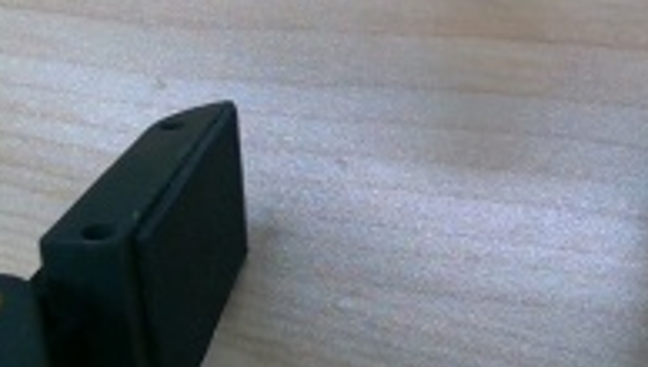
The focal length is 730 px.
Which has more distance from the camera: the spot at (212, 1) or the spot at (242, 341)?
Answer:
the spot at (212, 1)
Need depth of the spot at (375, 301) from the camera. In millimetres, please. No need to be exact.
Answer:
105 millimeters
i need the depth for the spot at (238, 248)
In millimetres, please. No need to be exact.
Answer:
108 millimeters
Need depth of the spot at (532, 68) from the camera. In millimetres, please. No need to be exact.
Answer:
118 millimeters
